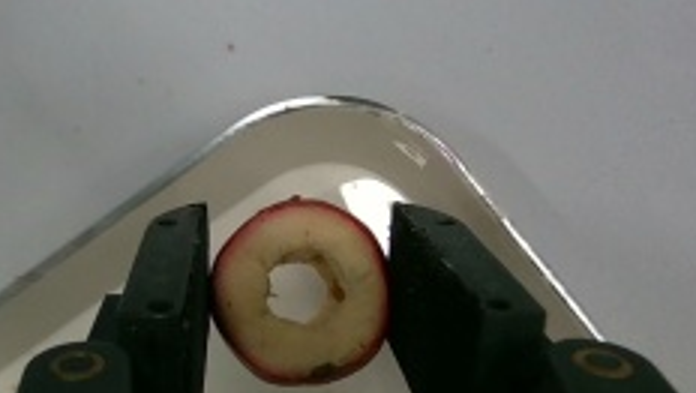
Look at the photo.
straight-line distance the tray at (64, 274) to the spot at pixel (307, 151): 6.0 cm
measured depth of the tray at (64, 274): 13.5 cm
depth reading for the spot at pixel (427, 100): 14.5 cm
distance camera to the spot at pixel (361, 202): 13.7 cm
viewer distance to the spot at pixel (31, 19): 14.8 cm
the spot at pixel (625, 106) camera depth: 14.5 cm
